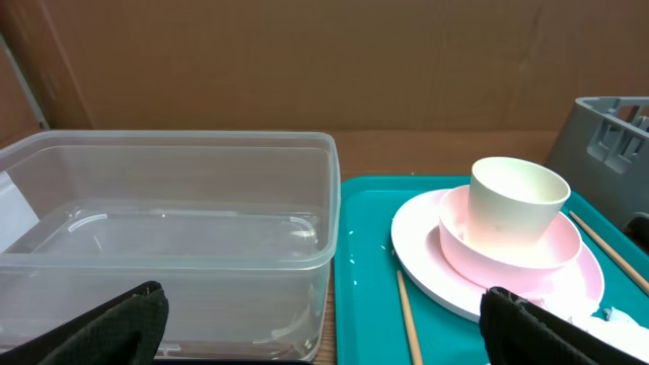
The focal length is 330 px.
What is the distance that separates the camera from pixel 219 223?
0.375 meters

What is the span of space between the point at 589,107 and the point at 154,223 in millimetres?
558

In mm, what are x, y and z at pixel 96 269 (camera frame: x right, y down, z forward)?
(-140, 52, 200)

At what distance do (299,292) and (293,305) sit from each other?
2.0 cm

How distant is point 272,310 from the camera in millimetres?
236

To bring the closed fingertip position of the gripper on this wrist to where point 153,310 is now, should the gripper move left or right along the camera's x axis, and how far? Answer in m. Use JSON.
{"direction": "left", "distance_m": 0.045}

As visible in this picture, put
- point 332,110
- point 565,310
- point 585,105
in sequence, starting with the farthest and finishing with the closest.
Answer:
1. point 332,110
2. point 585,105
3. point 565,310

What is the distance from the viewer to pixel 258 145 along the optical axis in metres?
0.342

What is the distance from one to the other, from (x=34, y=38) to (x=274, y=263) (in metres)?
0.626

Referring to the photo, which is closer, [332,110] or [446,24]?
[446,24]

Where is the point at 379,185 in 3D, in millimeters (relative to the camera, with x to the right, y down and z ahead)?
(71, 2, 434)

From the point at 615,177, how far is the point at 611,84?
303mm

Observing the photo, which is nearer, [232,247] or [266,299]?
[266,299]

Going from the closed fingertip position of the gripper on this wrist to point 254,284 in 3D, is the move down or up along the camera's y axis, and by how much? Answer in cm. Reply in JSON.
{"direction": "down", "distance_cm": 3.2}

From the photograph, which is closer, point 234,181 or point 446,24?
point 234,181

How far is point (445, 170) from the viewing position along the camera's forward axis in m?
0.481

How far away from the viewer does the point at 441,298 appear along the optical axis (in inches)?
10.64

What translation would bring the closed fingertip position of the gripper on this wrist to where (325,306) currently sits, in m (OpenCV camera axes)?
(0.001, 0.068, 0.175)

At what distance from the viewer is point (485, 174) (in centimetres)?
29.4

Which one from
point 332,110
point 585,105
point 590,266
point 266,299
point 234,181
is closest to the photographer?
point 266,299

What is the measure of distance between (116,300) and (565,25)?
0.680m

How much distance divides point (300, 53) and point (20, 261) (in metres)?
0.458

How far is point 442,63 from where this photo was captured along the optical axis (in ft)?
1.817

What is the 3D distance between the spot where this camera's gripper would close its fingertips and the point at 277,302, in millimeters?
149

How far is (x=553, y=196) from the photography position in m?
0.271

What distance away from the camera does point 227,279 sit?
21.1 cm

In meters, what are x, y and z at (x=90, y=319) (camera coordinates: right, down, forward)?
(-0.049, 0.029, 0.068)
